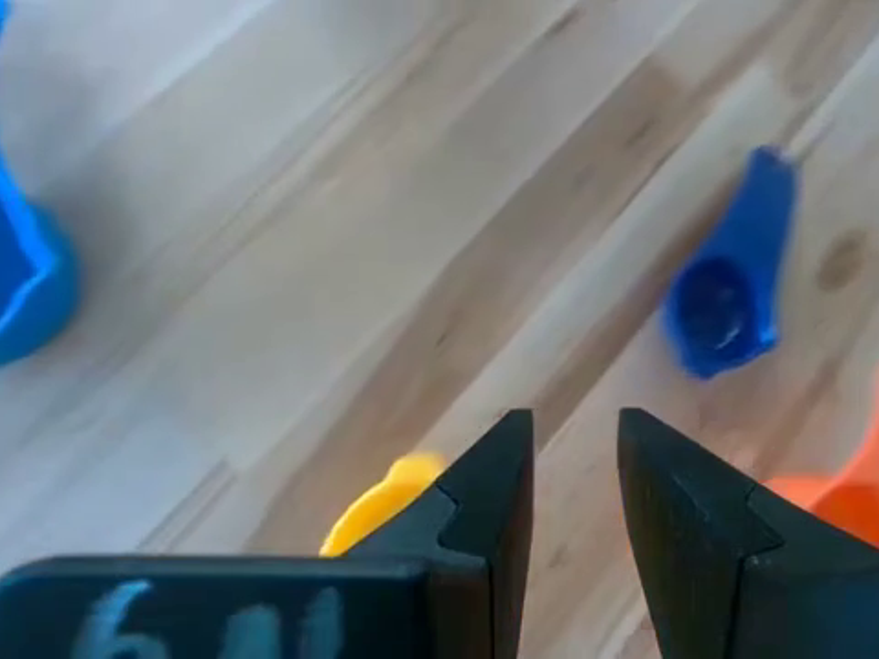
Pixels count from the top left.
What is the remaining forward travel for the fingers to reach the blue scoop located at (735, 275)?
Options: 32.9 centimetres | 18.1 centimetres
18.1 centimetres
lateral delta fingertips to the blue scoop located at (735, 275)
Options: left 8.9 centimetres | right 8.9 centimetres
right 8.9 centimetres
